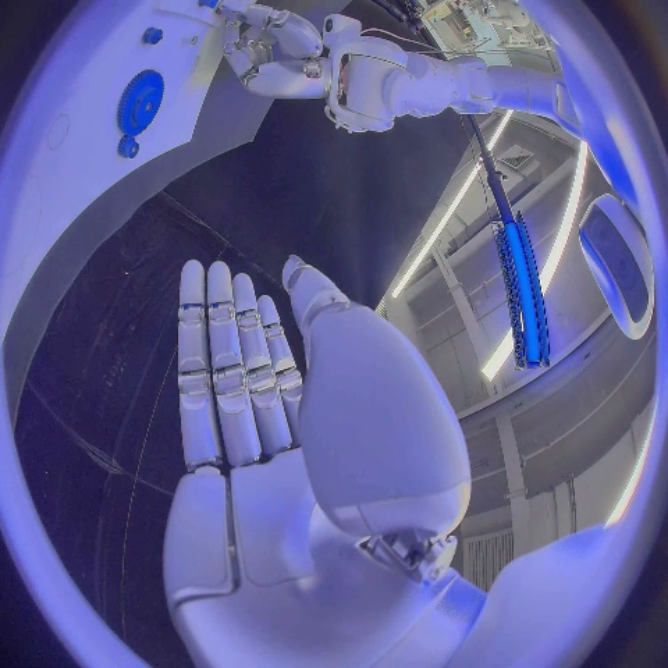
Which is farther away in this picture, the surface at (x=469, y=351) or the surface at (x=269, y=242)?
Options: the surface at (x=469, y=351) | the surface at (x=269, y=242)
-> the surface at (x=469, y=351)
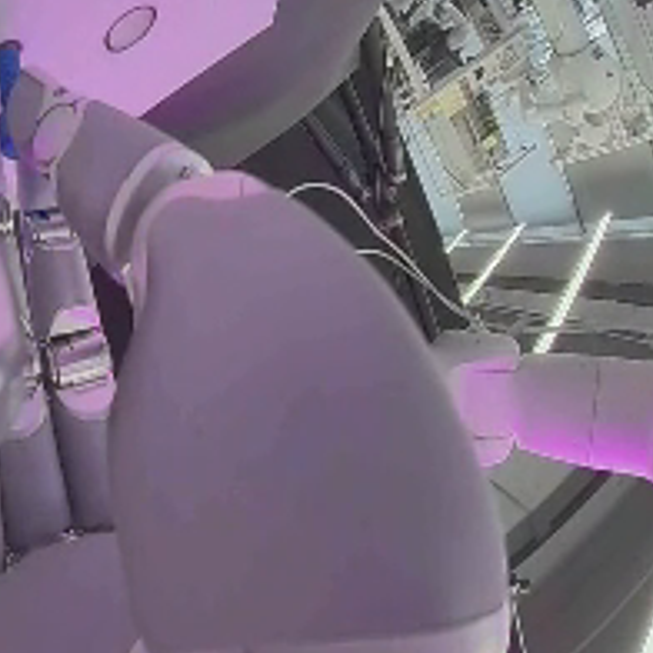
Which is farther away in this picture, the surface at (x=218, y=31) or the surface at (x=358, y=174)?
Options: the surface at (x=218, y=31) | the surface at (x=358, y=174)
-> the surface at (x=358, y=174)
